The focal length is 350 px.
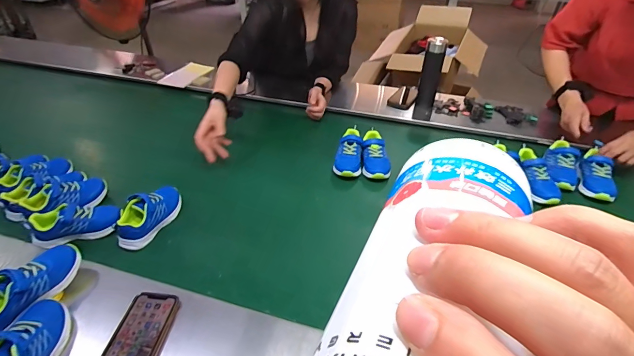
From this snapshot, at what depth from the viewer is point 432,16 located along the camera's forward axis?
216.0cm

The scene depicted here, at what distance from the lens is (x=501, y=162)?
0.174 metres

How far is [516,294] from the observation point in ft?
0.275

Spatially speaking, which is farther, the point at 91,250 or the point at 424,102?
the point at 424,102

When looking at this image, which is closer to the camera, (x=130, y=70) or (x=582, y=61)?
(x=582, y=61)

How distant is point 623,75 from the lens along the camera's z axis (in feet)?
3.448

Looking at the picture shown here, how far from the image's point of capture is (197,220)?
0.755m

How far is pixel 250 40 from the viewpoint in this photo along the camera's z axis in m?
1.130

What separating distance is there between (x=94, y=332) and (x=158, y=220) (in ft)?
0.811

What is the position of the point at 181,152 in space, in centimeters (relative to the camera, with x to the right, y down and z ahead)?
(-58.8, -11.2, 151.1)

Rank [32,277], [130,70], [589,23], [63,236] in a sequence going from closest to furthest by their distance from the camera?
[32,277] → [63,236] → [589,23] → [130,70]

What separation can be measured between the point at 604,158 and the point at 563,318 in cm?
110.0

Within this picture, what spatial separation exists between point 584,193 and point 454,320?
104.6 cm

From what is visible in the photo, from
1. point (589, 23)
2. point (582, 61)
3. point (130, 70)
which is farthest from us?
point (130, 70)

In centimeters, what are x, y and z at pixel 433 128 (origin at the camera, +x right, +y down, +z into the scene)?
(41.0, -17.8, 124.7)

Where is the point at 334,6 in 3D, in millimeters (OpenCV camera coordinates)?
(60, -594, 1197)

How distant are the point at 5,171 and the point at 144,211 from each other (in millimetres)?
404

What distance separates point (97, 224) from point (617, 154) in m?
1.270

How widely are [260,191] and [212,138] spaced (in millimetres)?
197

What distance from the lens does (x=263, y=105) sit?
1238mm

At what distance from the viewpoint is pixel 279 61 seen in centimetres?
132.2

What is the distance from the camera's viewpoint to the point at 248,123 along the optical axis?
1.217 m

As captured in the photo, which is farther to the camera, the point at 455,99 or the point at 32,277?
the point at 455,99
